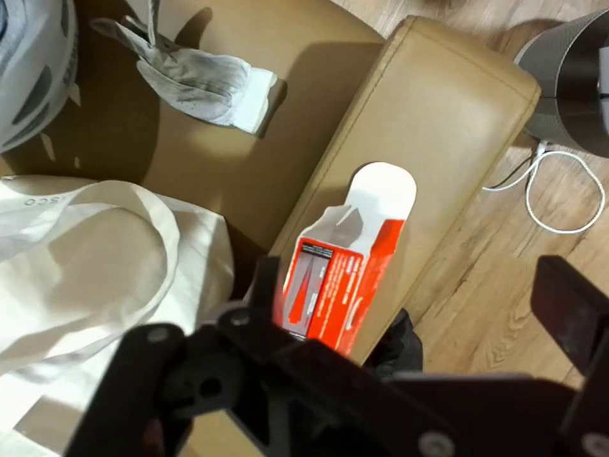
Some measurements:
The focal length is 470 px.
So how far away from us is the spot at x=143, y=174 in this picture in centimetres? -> approximately 56.8 cm
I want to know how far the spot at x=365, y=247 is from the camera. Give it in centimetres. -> approximately 28.8 cm
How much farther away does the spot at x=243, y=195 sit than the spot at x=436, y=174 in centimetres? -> approximately 26.8 cm
